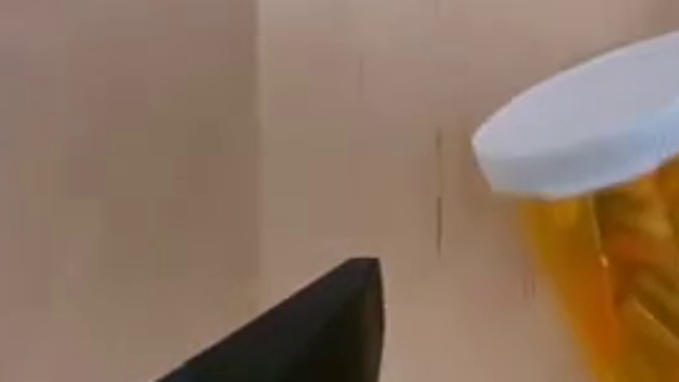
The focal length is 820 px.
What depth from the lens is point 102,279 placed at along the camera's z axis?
14.1 cm

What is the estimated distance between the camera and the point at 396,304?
0.142m

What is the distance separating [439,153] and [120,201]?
51 millimetres

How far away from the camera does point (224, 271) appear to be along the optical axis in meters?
0.141

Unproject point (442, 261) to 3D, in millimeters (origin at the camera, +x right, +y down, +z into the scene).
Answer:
(18, 12, 140)

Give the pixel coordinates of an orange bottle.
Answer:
(665, 282)

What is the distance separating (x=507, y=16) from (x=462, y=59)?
0.035 ft

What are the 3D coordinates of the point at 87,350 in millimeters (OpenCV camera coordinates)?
(-39, 26, 143)

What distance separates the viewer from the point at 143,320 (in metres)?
0.142

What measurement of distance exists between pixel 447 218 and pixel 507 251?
1.2 cm

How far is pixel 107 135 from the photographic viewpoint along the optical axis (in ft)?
0.452

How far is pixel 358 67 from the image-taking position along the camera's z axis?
135 mm

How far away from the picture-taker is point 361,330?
10.2 centimetres

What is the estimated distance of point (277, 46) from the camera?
13.5 cm
